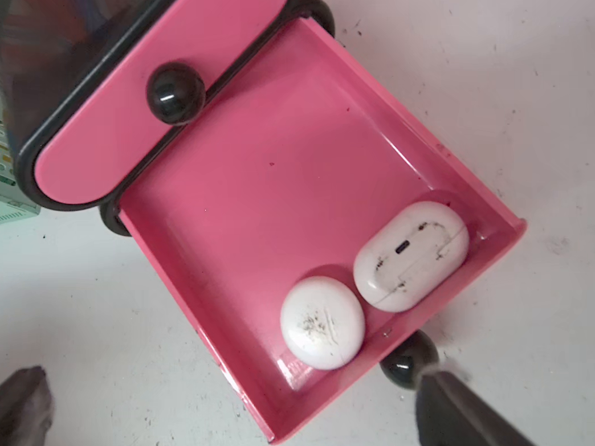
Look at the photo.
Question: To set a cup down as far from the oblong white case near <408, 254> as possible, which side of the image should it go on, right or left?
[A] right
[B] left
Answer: [B]

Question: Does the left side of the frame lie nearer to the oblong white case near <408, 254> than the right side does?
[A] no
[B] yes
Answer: [A]

